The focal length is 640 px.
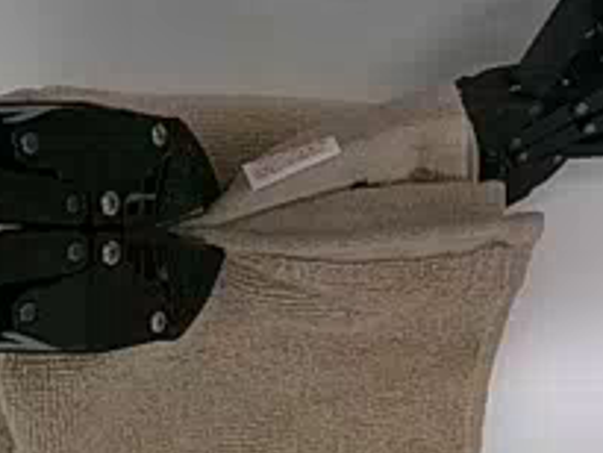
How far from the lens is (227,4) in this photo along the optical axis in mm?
254

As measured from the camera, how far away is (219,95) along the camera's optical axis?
26.3 centimetres

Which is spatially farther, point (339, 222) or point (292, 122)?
point (292, 122)

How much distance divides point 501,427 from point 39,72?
0.270m

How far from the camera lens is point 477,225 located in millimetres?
229

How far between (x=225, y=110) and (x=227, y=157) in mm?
18

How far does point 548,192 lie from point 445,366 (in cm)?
10.1

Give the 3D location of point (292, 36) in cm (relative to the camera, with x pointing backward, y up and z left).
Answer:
(-26.0, 7.6, 0.3)

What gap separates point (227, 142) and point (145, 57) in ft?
0.140

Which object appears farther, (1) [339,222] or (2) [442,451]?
(2) [442,451]

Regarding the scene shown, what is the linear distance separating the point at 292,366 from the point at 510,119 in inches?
4.98

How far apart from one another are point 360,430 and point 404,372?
32mm

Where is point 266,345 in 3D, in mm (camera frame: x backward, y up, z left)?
(-251, -45, 12)

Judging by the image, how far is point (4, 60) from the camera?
0.249 metres

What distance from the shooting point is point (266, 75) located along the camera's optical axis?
26.3 centimetres

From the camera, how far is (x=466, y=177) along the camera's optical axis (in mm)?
228

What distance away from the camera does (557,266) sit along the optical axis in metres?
0.308

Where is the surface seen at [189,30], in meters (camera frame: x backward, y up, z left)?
(-0.255, 0.074, 0.041)

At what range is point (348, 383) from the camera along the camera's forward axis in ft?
0.863

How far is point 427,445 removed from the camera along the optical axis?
0.910 feet
